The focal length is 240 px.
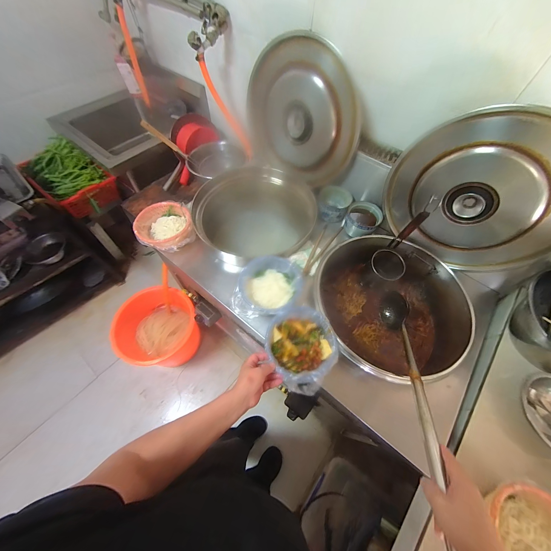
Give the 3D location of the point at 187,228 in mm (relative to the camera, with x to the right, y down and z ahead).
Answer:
(-296, -157, 794)

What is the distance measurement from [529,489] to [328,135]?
1.028 metres

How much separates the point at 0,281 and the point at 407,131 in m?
1.935

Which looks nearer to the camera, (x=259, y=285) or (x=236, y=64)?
(x=259, y=285)

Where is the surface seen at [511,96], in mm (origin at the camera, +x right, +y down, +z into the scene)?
(570, -431, 567)

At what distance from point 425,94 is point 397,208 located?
1.116ft

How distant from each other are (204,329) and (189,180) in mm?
873

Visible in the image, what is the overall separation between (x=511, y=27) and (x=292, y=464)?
67.26 inches

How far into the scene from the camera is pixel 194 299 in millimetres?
1116

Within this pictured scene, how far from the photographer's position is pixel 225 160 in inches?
47.83

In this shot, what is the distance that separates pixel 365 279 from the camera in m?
0.914

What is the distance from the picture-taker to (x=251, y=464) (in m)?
1.193

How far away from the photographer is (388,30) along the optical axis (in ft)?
2.033

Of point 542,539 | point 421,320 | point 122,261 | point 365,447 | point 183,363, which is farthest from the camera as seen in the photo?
point 122,261

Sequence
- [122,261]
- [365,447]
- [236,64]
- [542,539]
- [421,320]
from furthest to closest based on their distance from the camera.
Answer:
[122,261], [236,64], [365,447], [421,320], [542,539]

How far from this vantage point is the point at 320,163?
848 millimetres

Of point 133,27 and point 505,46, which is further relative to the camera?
point 133,27

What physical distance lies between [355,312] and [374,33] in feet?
2.693

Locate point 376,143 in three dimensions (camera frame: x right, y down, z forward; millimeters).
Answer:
(328, -429, 763)

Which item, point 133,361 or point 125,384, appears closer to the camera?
point 133,361

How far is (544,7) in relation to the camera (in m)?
0.470

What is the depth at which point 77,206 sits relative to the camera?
130.0 cm

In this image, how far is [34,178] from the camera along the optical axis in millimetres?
1343
